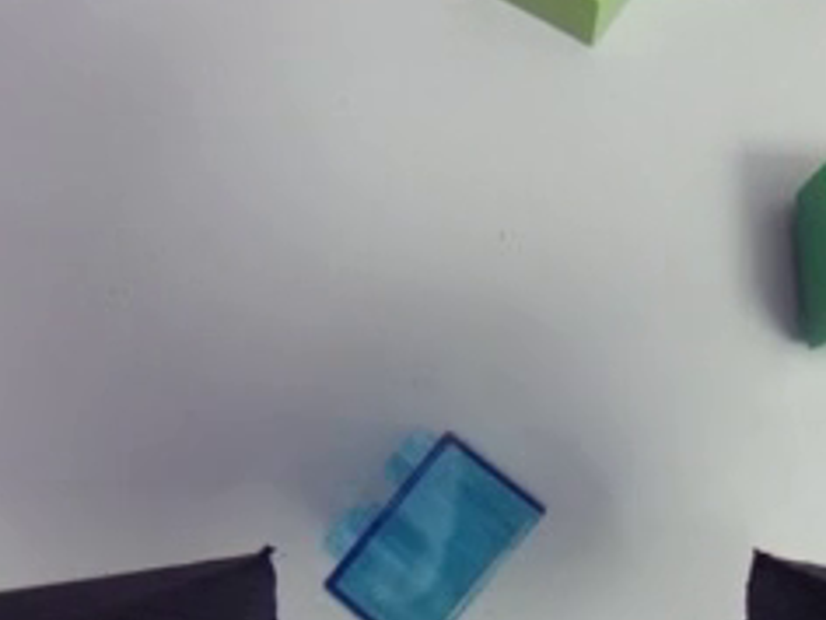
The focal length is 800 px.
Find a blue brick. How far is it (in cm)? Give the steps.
Location: (439, 541)
Endpoints: (358, 619), (488, 463)
Apparent size = sqrt((488 - 358)^2 + (619 - 463)^2) = 203 px
Real size ≈ 3.1 cm
Distance = focal length * real size / apparent size = 800 * 3.1 / 203 = 12.2 cm
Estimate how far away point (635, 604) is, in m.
0.145
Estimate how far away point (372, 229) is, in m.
0.152
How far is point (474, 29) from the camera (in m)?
0.157
